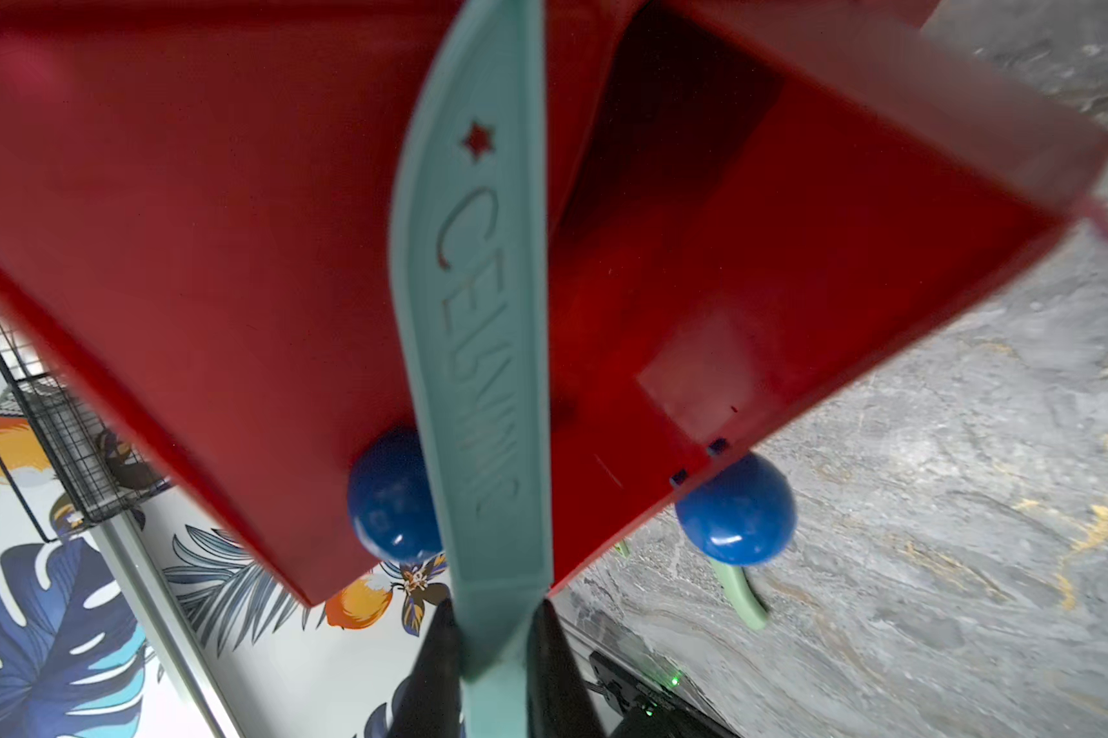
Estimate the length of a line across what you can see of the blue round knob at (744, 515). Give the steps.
True size: about 2.5 cm
Edge pixels: (698, 547), (788, 485)
Size in pixels = sqrt((788 - 698)^2 + (547 - 485)^2) = 109 px
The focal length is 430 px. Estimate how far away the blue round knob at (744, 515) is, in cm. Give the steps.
Depth = focal length * true size / size in pixels = 430 * 2.5 / 109 = 9.9 cm
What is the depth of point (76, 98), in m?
0.04
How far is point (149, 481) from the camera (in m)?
0.48
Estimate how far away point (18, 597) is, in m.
0.44
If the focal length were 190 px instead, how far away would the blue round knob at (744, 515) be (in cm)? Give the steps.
Depth = focal length * true size / size in pixels = 190 * 2.5 / 109 = 4.4 cm
